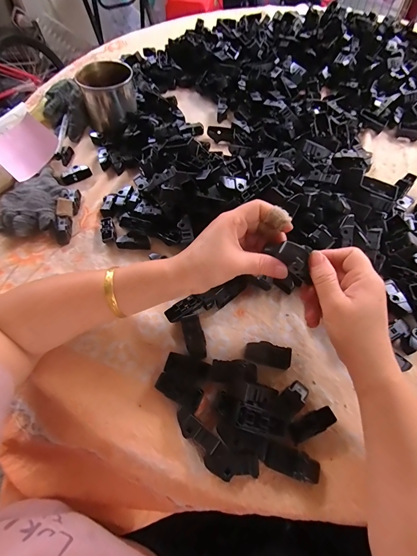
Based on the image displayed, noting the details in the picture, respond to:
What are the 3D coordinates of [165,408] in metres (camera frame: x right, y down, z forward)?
(-0.046, 0.138, 0.293)

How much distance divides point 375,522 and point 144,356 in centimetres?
26.0

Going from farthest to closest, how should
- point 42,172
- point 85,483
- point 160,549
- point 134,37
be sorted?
point 134,37, point 160,549, point 42,172, point 85,483

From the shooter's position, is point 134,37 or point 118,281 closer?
point 118,281

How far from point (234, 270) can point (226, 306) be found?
0.095 m

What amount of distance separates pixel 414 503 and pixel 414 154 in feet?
1.621

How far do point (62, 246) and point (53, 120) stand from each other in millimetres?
304

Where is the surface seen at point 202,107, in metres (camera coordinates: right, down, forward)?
(-0.013, -0.349, 0.565)

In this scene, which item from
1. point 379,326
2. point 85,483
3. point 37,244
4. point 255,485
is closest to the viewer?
point 379,326

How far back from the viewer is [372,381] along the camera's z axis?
22.2 centimetres

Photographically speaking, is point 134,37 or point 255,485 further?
point 134,37

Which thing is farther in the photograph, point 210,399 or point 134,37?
point 134,37

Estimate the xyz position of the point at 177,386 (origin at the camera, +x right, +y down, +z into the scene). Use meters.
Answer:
(-0.032, 0.112, 0.287)

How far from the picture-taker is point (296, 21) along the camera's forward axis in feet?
2.000

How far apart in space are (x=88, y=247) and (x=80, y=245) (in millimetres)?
14

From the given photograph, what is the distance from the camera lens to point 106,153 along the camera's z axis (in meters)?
0.475

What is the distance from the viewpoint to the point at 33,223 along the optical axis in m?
0.400

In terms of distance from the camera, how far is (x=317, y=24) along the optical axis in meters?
0.596

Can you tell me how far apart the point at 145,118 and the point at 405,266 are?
46.9 centimetres

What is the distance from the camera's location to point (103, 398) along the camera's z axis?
298mm

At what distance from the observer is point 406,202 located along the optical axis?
0.400 metres

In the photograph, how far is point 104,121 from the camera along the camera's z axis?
0.503 metres

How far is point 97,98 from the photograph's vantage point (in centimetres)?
47.0
